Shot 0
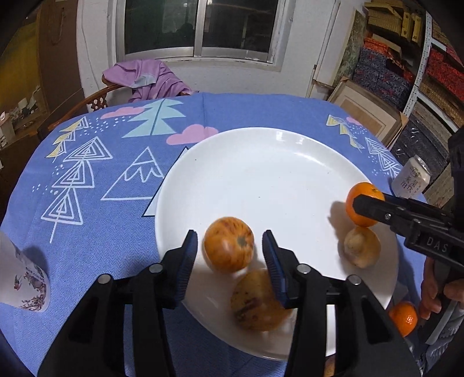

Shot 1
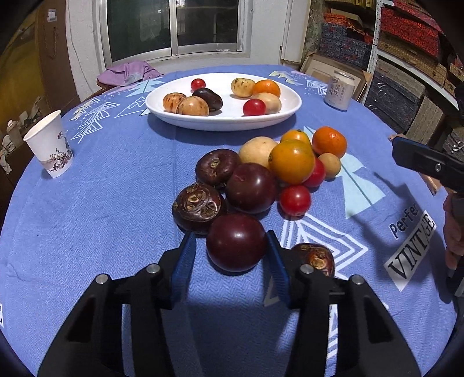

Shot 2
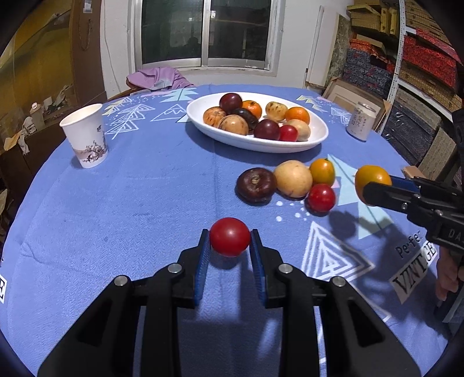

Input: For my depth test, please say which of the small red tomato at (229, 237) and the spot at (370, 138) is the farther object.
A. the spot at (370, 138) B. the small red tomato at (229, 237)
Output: A
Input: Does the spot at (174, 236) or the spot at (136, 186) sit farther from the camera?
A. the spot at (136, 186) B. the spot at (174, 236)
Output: A
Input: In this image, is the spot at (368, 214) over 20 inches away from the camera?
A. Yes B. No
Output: B
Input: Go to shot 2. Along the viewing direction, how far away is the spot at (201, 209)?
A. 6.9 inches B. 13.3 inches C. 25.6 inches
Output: A
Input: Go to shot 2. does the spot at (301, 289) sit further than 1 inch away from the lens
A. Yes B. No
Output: A
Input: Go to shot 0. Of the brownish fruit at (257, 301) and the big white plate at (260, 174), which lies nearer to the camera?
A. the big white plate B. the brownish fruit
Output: B
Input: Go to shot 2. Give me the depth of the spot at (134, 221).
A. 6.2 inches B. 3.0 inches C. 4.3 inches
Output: A
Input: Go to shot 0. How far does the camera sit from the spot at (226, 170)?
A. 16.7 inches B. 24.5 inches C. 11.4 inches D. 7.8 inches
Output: D
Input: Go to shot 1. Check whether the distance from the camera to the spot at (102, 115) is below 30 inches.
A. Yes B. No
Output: A
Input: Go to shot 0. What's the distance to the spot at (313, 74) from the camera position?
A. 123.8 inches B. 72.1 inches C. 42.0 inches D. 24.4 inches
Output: C
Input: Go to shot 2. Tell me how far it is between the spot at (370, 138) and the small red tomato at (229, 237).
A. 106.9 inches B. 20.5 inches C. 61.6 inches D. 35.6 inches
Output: B
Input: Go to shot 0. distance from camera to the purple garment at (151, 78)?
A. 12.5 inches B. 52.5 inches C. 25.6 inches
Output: C
